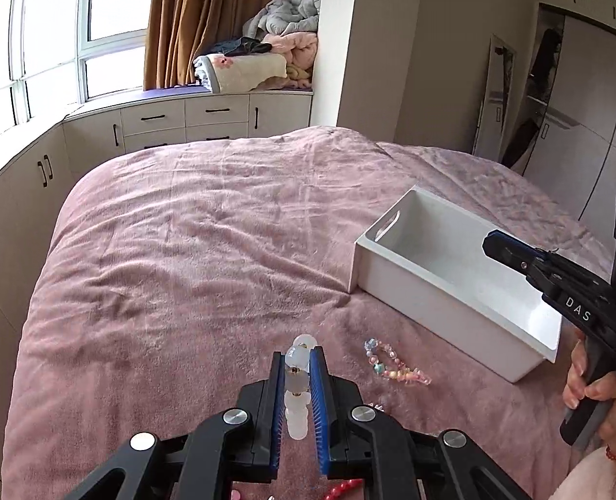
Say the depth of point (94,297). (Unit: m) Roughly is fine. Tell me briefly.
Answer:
It's 0.33 meters away.
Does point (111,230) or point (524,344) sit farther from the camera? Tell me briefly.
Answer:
Point (111,230), by depth.
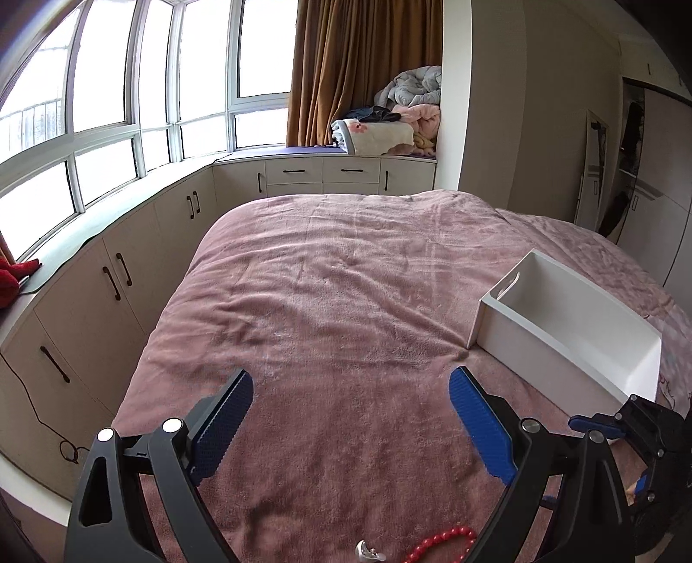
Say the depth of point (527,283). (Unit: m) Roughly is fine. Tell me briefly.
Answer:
It's 0.39 meters away.
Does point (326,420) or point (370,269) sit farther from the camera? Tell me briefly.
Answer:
Point (370,269), by depth.
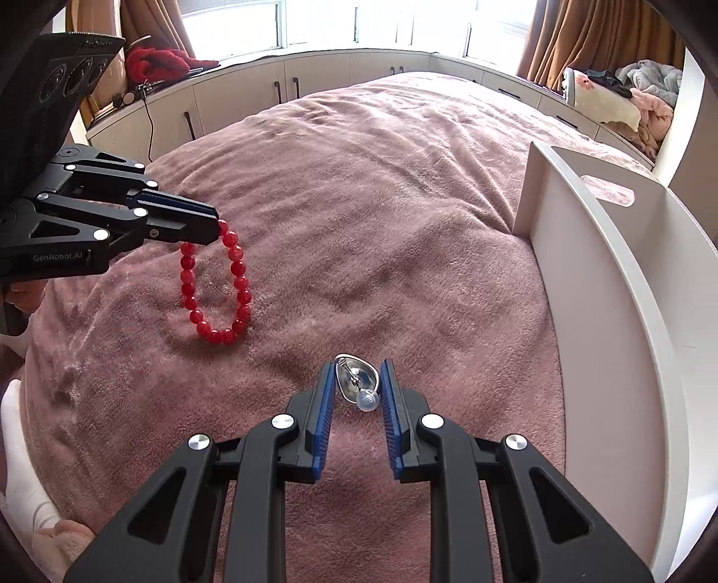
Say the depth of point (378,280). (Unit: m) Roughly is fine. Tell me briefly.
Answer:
It's 0.18 meters away.
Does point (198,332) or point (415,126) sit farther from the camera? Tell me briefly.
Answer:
Point (415,126), by depth.
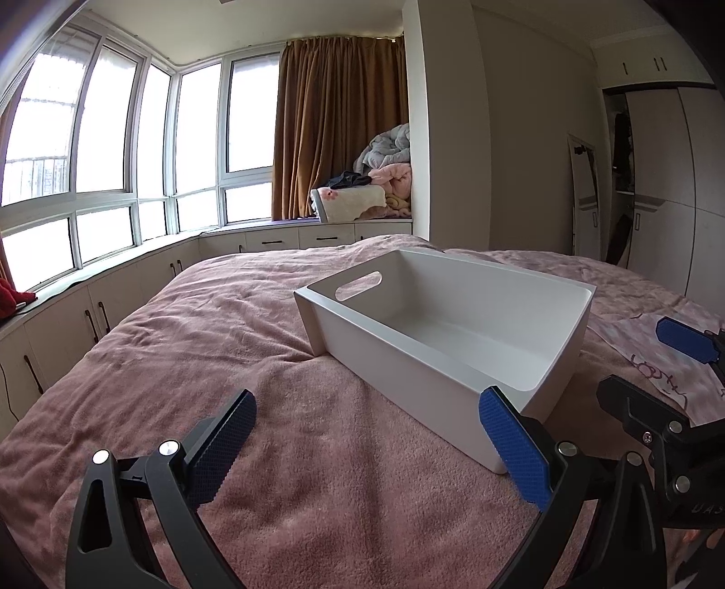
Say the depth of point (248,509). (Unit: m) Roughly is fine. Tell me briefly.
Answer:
It's 0.16 meters away.
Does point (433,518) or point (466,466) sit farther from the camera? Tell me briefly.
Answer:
Point (466,466), by depth.
